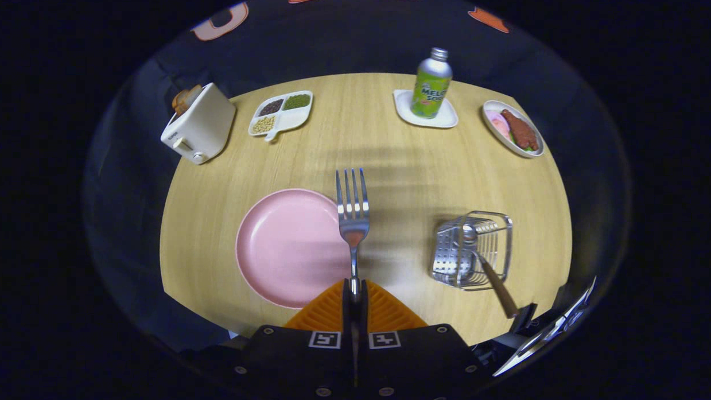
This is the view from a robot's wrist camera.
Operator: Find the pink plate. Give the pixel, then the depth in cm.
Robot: (287, 248), 27.9 cm
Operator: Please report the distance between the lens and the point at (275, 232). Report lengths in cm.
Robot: It's 28.8 cm away.
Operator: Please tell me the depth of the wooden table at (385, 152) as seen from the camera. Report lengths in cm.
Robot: Approximately 33.0 cm.
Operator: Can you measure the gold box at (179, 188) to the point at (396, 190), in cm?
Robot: I can't find the gold box in this picture.
